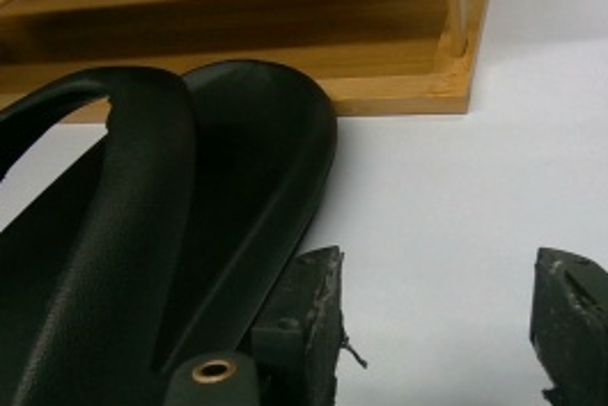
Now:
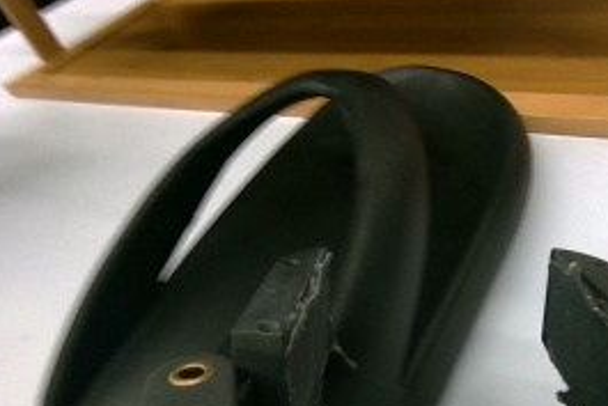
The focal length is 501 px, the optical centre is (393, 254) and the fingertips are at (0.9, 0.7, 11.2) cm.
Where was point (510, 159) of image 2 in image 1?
[309, 142]
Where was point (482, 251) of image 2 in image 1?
[267, 231]
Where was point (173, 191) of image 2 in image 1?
out of view
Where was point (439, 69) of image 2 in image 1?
[258, 62]
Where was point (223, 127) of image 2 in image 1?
out of view
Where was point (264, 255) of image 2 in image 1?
[57, 262]
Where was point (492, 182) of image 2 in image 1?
[288, 166]
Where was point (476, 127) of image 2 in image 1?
[285, 115]
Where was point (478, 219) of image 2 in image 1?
[266, 201]
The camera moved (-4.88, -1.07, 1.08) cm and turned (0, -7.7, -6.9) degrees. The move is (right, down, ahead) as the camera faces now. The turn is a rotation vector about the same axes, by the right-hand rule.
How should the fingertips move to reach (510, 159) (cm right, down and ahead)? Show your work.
Same point in image 1: (309, 142)
Lens distortion: small
Corrected for the turn = (309, 142) rotated by (0, 7.7, 6.9) degrees = (391, 138)
Parallax in x = 391 - 510 = -119 px
Pixels from centre = 391 - 393 = -2 px
Depth = (focal length * move right - pixels from centre * move ahead) / parallax = (501 * (-4.88) - (-2) * 1.08) / (-119) = (-2444.88 - (-2.16)) / (-119) = -2442.72 / (-119) = 20.5 cm
Right of the camera = (x - centre x) * depth / focal length = (510 - 393) * 20.5 / 501 = 4.8 cm
Down from the camera = (y - centre y) * depth / focal length = (159 - 254) * 20.5 / 501 = -3.9 cm
From the fingertips = (right, down, depth) - fingertips = (4.8, -3.9, 20.5) - (0.9, 0.7, 11.2) = (3.9, -4.6, 9.3) cm
Would the fingertips close on that exact spot? no
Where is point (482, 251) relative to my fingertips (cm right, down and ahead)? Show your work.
Same point in image 1: (267, 231)
Lens distortion: small
Corrected for the turn = (267, 231) rotated by (0, 7.7, 6.9) degrees = (340, 221)
Parallax in x = 340 - 482 = -142 px
Pixels from centre = 340 - 393 = -53 px
Depth = (focal length * move right - pixels from centre * move ahead) / parallax = (501 * (-4.88) - (-53) * 1.08) / (-142) = (-2444.88 - (-57.24)) / (-142) = -2387.64 / (-142) = 16.8 cm
Right of the camera = (x - centre x) * depth / focal length = (482 - 393) * 16.8 / 501 = 3.0 cm
Down from the camera = (y - centre y) * depth / focal length = (251 - 254) * 16.8 / 501 = -0.1 cm
From the fingertips = (right, down, depth) - fingertips = (3.0, -0.1, 16.8) - (0.9, 0.7, 11.2) = (2.1, -0.8, 5.6) cm
Would the fingertips close on that exact spot? no
